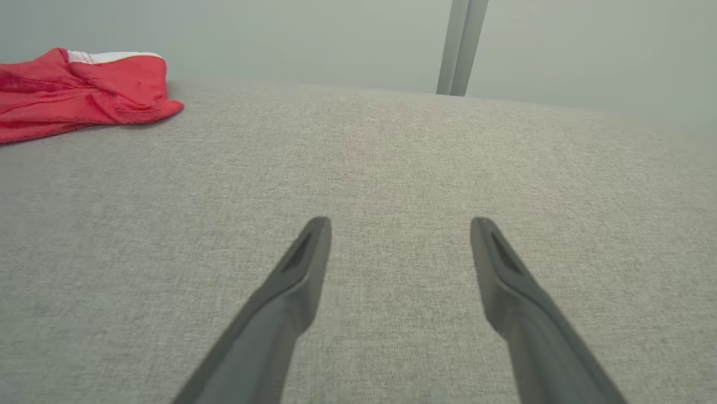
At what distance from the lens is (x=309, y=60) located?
0.715m

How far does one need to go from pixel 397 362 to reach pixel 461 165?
17.3 centimetres

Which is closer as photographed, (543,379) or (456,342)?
(543,379)

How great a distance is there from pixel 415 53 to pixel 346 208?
57.1 centimetres

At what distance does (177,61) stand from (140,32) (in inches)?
2.99

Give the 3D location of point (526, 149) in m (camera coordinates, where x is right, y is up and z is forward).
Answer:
(0.155, 0.049, 0.310)

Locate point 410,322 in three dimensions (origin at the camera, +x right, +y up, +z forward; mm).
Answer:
(27, -62, 177)

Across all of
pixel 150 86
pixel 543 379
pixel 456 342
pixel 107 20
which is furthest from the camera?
pixel 107 20

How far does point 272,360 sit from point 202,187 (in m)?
0.206

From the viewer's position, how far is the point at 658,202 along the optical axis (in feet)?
0.842

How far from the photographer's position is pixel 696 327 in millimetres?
174

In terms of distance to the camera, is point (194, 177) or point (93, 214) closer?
point (93, 214)

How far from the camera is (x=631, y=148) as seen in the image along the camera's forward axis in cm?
32.8

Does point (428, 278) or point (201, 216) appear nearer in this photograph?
point (428, 278)

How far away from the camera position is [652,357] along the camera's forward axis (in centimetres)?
16.3

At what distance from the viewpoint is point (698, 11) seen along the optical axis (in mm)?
633

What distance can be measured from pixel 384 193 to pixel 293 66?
0.564 meters

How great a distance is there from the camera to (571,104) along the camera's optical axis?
30.11 inches

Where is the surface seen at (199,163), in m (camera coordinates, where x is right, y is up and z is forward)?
(-0.119, 0.029, 0.274)

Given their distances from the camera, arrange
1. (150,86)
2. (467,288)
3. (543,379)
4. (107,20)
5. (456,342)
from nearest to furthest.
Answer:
(543,379), (456,342), (467,288), (150,86), (107,20)

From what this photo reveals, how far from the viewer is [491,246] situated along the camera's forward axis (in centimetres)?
8.7

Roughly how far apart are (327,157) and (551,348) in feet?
0.789

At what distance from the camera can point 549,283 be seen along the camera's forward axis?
0.195 m
